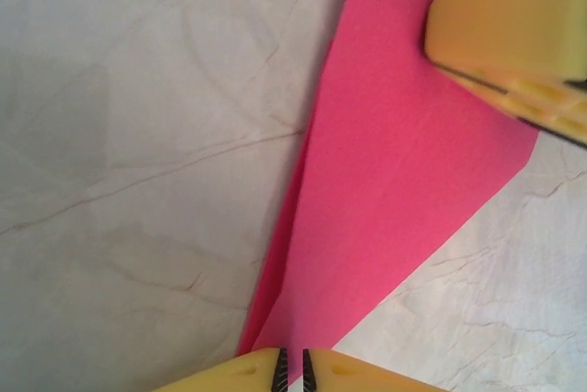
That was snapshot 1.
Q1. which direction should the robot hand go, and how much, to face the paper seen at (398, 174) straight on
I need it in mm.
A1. Right: 28 millimetres; up: 36 millimetres

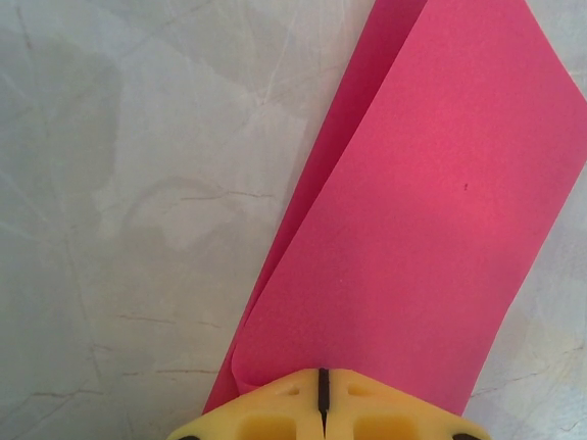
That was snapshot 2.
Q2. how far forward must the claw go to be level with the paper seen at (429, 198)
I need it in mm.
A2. About 26 millimetres

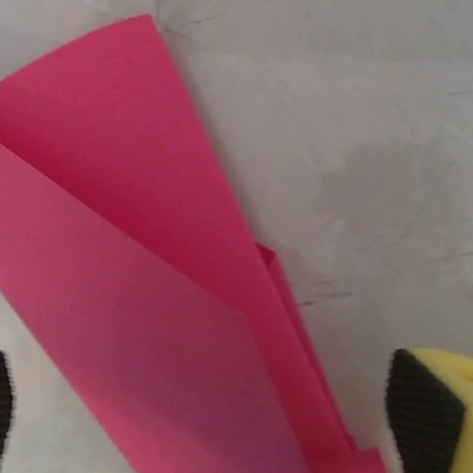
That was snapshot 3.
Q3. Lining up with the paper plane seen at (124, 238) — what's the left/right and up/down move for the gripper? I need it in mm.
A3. Left: 14 millimetres; up: 12 millimetres

